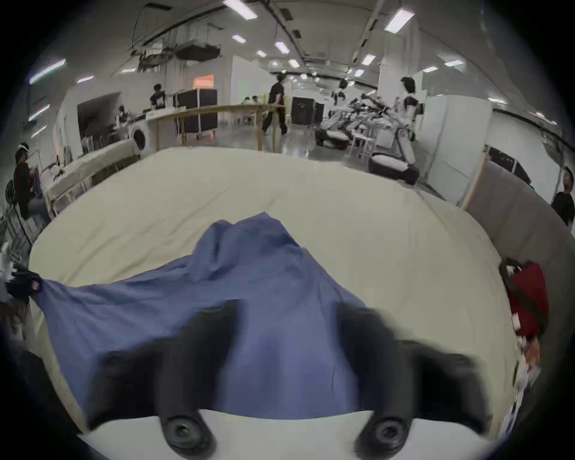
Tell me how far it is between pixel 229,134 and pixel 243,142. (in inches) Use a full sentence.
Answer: From pixel 229,134 to pixel 243,142 it is 51.6 inches.
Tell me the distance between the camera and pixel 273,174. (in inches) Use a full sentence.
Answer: The distance from the camera to pixel 273,174 comes out to 22.9 inches.
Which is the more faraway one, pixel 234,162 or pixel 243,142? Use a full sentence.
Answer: Ranking pixel 234,162 and pixel 243,142 by depth, the farther comes out as pixel 243,142.
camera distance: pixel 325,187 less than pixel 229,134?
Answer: yep
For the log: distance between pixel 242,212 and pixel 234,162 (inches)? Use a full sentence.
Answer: The straight-line distance between pixel 242,212 and pixel 234,162 is 15.6 inches.
